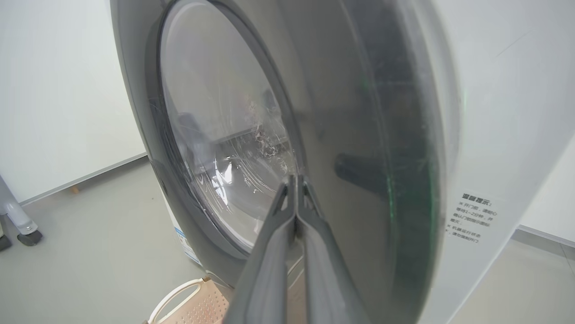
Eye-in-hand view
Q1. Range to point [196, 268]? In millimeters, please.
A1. 610 mm.

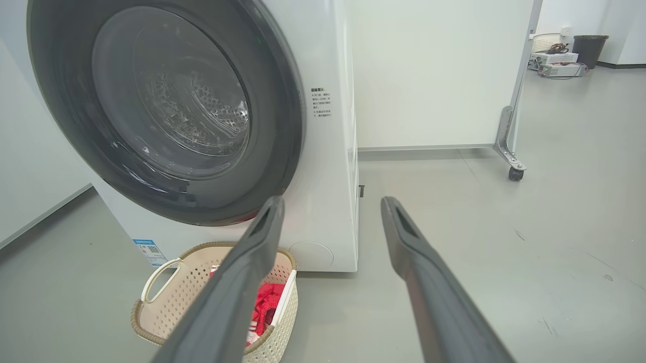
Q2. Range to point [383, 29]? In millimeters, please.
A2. 798 mm.

